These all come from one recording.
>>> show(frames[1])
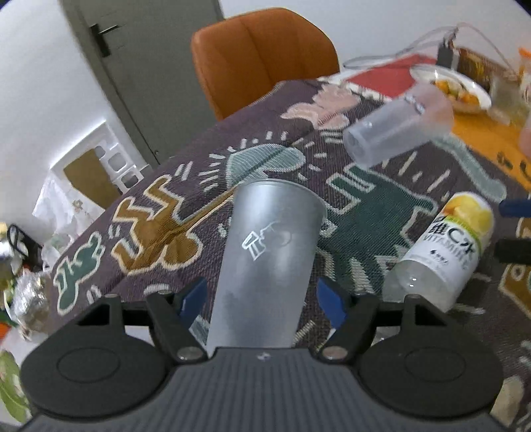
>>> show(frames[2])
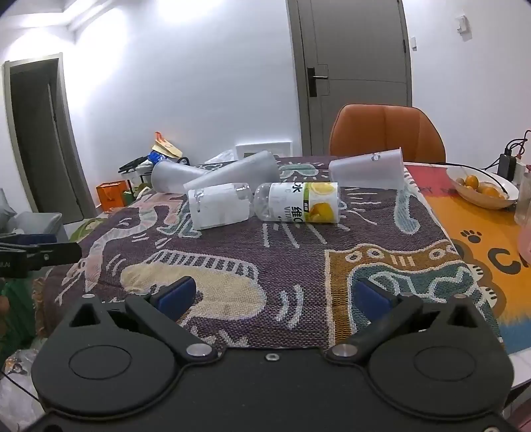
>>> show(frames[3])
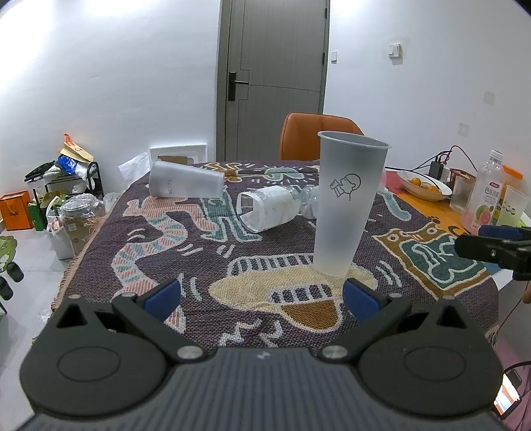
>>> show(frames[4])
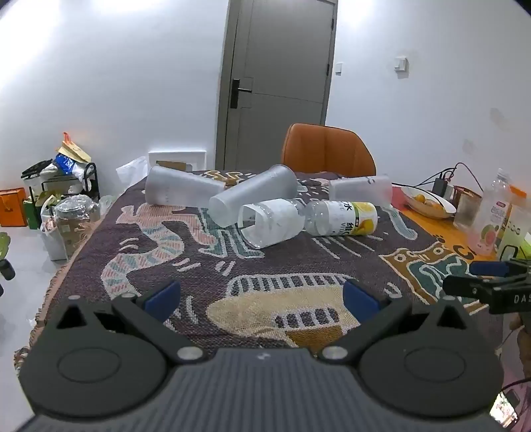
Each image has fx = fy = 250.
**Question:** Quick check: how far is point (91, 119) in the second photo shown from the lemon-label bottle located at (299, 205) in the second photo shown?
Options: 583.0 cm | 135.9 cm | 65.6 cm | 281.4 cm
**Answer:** 281.4 cm

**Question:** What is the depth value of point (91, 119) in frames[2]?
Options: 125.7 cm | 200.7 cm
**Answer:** 200.7 cm

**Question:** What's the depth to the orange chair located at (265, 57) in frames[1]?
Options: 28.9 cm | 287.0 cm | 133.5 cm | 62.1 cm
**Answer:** 62.1 cm

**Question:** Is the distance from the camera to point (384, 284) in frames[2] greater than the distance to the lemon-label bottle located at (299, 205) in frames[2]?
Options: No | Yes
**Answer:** No

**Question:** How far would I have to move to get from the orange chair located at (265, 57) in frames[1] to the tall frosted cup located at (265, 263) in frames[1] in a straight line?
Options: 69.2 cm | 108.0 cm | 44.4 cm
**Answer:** 69.2 cm

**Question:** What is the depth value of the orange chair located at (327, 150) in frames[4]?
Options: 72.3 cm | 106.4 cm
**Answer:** 106.4 cm

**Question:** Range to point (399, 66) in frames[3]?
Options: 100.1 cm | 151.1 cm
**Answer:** 100.1 cm

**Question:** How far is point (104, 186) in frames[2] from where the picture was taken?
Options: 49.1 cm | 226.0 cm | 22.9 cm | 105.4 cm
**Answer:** 226.0 cm

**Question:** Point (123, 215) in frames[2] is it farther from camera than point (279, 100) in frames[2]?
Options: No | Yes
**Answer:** No

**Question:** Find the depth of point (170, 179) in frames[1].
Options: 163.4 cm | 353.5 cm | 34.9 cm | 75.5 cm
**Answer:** 34.9 cm

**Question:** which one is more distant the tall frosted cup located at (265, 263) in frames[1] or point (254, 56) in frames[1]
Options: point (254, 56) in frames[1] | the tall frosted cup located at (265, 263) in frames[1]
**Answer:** point (254, 56) in frames[1]

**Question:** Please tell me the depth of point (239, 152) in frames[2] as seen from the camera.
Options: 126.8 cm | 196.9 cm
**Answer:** 196.9 cm

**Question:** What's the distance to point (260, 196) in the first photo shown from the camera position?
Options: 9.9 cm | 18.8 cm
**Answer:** 18.8 cm

